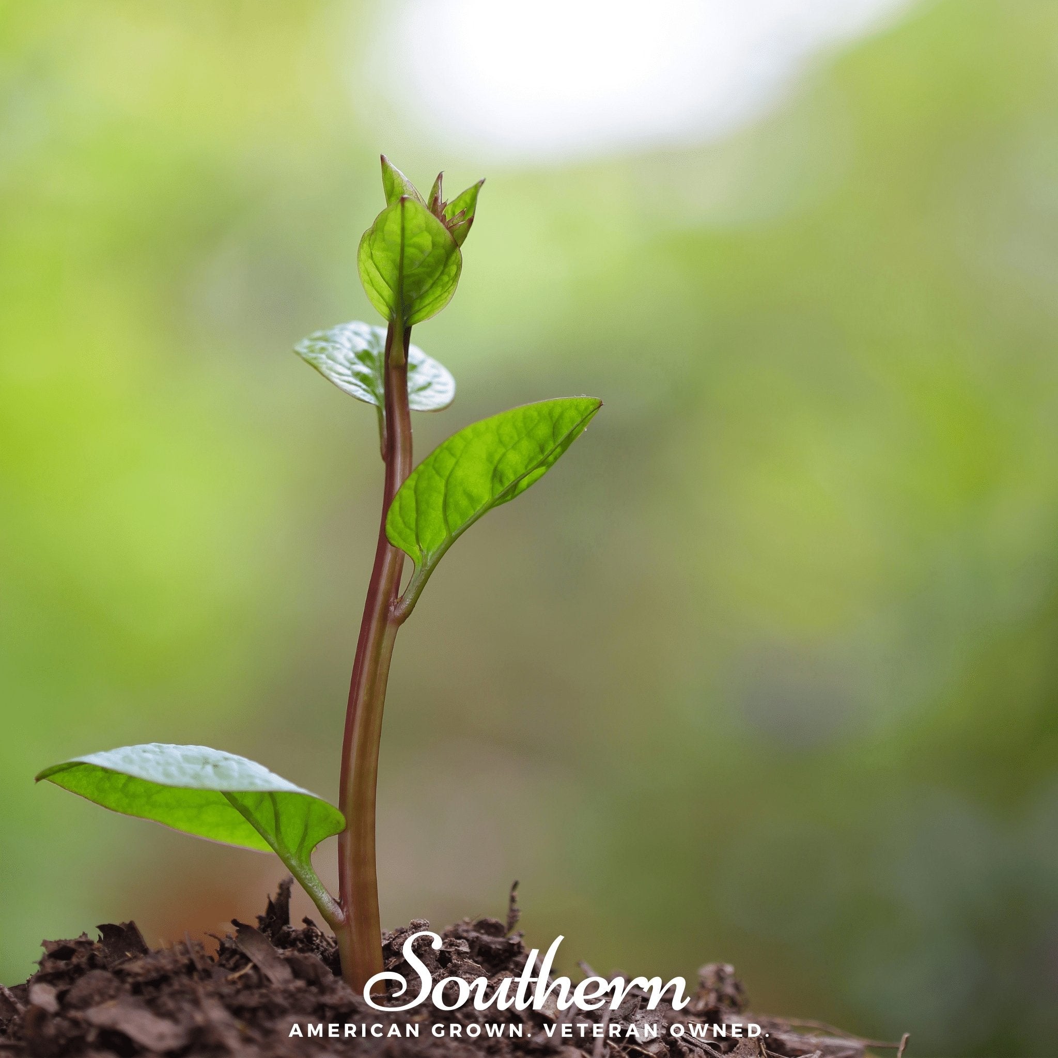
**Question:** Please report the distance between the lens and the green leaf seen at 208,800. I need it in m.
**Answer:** about 0.171 metres

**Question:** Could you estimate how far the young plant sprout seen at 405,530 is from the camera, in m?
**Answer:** about 0.173 metres

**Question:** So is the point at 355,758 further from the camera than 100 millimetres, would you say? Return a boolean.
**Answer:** true

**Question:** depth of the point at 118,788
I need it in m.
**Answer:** about 0.168 metres

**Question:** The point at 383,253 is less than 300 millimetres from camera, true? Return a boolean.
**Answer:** true

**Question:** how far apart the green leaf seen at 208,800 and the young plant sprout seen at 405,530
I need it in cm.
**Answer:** about 4.5 centimetres

